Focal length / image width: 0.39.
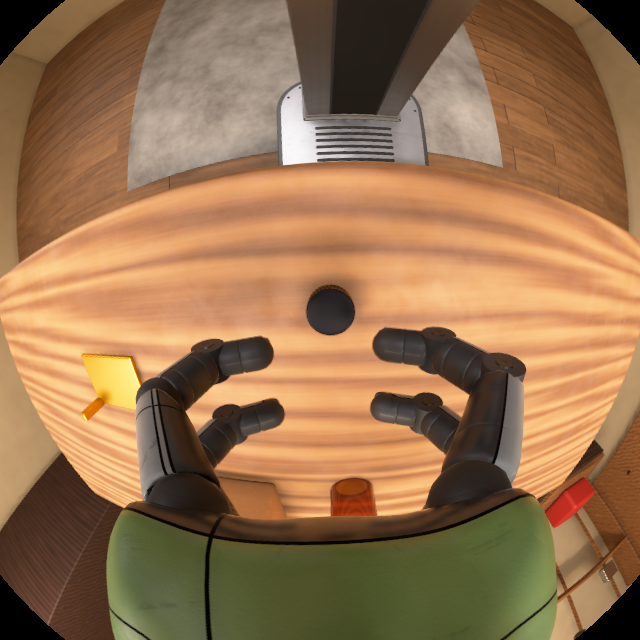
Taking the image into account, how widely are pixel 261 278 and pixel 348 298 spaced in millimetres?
81

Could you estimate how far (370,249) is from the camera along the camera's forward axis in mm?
208

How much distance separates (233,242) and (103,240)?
0.18 meters

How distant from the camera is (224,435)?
0.10 m

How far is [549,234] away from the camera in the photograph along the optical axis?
0.19m

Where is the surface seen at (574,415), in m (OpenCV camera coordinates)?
(0.535, 0.201, 0.289)

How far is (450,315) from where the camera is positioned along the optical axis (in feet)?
0.74

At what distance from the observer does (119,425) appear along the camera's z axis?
0.30 m

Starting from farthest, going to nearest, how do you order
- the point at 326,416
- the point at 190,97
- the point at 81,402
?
the point at 190,97 → the point at 81,402 → the point at 326,416

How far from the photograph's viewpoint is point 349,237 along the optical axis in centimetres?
20.5

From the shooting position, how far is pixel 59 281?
0.717 ft

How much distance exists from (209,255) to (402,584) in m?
0.24

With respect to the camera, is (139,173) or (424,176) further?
(139,173)

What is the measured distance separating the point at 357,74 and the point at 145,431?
64.5cm

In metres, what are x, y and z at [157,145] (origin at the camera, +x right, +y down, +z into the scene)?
(-0.756, -0.812, 0.765)

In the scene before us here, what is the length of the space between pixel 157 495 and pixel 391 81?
68.6cm

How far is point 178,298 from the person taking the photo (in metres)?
0.23

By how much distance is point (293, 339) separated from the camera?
0.780 feet

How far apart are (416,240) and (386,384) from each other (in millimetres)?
151

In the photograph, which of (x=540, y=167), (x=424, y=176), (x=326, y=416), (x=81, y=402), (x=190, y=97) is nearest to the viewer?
(x=424, y=176)

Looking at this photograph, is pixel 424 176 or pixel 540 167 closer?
pixel 424 176

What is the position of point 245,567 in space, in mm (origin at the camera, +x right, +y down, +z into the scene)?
(-9, 31, 18)

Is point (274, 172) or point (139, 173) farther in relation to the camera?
point (139, 173)
